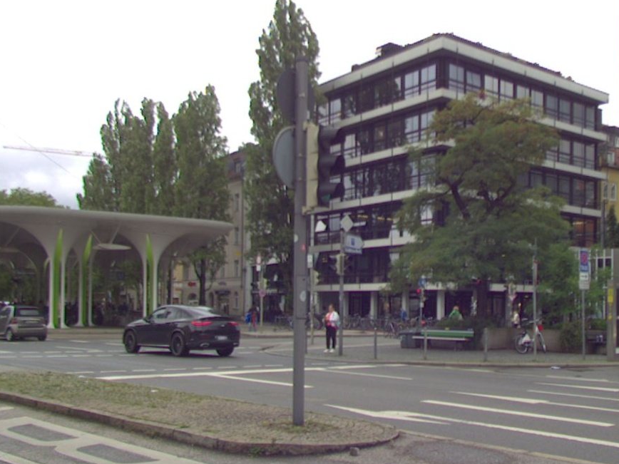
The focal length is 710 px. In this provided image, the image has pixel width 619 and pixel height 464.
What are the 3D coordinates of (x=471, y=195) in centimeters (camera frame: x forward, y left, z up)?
(2994, -693, 149)

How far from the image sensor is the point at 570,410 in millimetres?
10089

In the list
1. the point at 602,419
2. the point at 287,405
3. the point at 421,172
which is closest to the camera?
the point at 602,419

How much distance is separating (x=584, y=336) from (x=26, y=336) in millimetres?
23338

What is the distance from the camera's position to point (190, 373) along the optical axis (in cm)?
1612

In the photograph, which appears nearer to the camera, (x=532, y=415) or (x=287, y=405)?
(x=532, y=415)

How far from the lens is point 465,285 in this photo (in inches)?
897

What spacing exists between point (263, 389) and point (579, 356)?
13.6 m

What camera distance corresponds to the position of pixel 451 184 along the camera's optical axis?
26620 mm

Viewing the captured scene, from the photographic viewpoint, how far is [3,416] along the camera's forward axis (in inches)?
366

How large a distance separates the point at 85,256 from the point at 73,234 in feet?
23.6

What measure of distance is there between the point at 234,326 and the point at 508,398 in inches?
451

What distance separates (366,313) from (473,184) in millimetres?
41158

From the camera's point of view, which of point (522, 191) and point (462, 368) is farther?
point (522, 191)

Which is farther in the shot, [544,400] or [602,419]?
[544,400]

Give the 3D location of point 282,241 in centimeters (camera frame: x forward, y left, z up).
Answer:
(6020, 217, -84)

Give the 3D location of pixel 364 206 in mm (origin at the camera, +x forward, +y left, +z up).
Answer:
(60670, -4800, 2079)

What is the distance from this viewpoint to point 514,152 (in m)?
24.4

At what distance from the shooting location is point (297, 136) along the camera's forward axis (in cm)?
754

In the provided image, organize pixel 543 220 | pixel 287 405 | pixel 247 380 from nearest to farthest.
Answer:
pixel 287 405, pixel 247 380, pixel 543 220

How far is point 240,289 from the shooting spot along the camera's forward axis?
80.7 metres

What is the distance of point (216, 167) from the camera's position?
254 feet

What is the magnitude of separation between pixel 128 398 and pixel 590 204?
6415cm
